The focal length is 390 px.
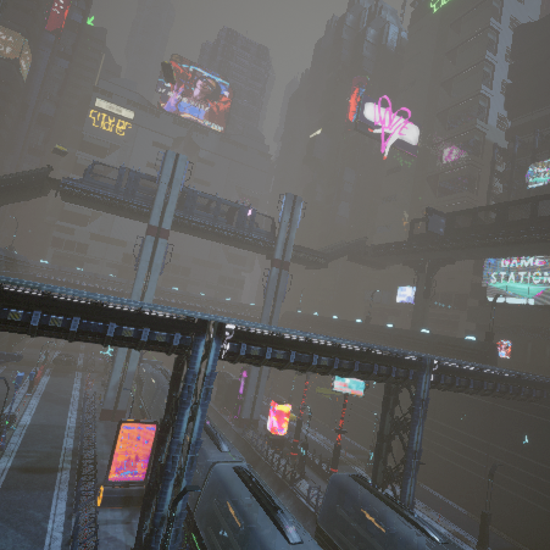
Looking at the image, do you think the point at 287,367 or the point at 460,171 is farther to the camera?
the point at 460,171

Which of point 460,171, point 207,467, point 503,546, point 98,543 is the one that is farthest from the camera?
point 460,171

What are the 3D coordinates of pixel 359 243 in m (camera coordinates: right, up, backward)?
(11.44, 4.36, -52.13)

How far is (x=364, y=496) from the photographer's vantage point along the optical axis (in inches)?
848

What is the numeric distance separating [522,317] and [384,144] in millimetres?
37927

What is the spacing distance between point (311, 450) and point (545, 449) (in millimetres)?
20845

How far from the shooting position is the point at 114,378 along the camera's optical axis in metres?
38.0

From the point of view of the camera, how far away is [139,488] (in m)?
24.4

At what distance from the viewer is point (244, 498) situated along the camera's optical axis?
64.8 ft

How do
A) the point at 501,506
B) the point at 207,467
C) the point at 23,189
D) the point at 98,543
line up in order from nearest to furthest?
the point at 98,543 → the point at 207,467 → the point at 501,506 → the point at 23,189

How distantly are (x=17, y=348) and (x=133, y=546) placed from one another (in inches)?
2126

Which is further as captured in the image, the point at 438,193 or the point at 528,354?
the point at 438,193

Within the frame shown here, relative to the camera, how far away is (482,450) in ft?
106

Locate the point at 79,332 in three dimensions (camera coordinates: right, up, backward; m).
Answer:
(-7.80, -2.27, -16.05)

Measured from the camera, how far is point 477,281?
187 ft

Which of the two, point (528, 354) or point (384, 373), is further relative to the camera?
point (528, 354)

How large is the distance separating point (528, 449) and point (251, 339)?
2508cm

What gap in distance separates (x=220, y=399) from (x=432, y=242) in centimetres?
3419

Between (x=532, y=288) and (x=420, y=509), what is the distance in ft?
85.4

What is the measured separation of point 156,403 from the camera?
35.1m

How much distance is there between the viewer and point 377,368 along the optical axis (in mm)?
21781

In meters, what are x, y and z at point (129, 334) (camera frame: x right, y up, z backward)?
(-6.02, -2.46, -16.60)

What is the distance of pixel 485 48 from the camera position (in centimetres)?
6162
